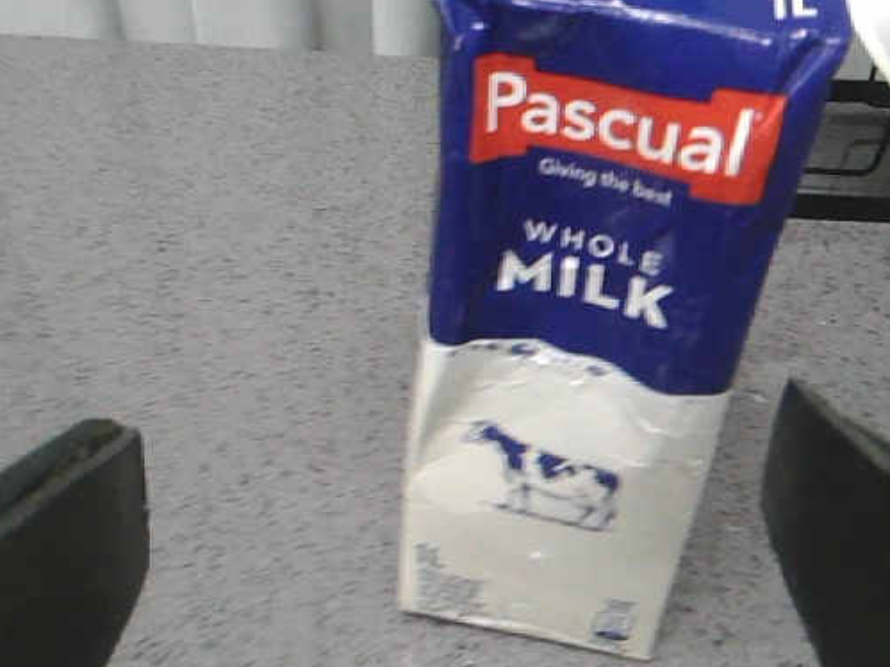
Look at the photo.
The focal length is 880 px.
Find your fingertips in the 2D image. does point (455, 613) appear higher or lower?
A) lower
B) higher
A) lower
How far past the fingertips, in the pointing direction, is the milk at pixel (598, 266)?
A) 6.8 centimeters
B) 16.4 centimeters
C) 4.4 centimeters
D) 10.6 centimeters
A) 6.8 centimeters
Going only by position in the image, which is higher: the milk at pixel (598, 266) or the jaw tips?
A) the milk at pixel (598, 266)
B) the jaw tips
A) the milk at pixel (598, 266)
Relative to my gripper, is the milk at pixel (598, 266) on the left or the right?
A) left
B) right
B) right
